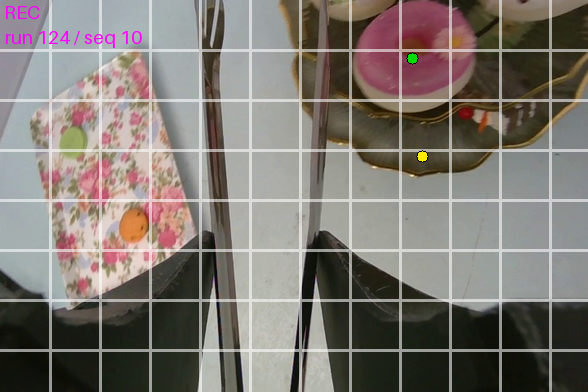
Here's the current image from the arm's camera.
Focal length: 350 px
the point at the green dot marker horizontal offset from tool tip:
85 millimetres right
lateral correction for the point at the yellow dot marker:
141 millimetres right
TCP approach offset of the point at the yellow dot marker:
144 millimetres
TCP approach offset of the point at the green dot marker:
106 millimetres
